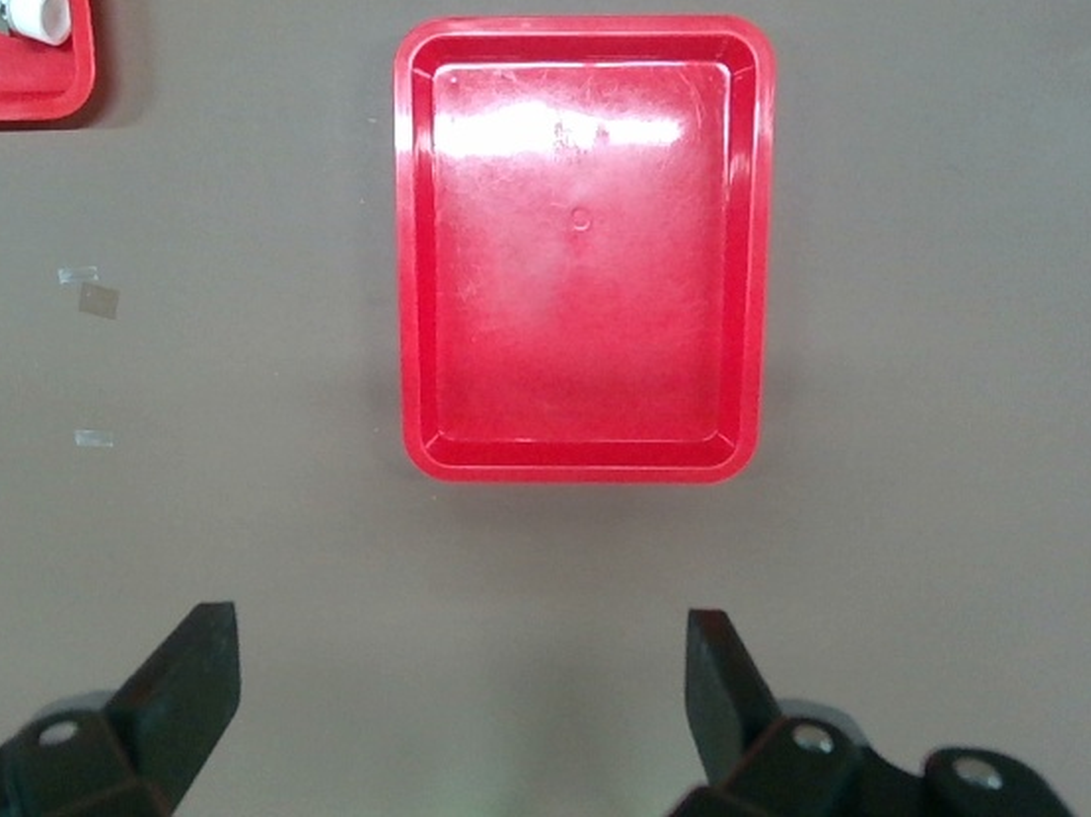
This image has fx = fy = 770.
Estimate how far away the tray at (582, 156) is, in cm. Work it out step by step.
Actual size ≈ 32.7 cm
Edges: (584, 18), (584, 480)
Size in pixels = 480 - 18 = 462 px
Distance from the camera = focal length × actual size / size in pixels = 770 × 32.7 / 462 = 54.5 cm
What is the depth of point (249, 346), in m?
0.593
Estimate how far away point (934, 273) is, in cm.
56.8
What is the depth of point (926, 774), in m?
0.099
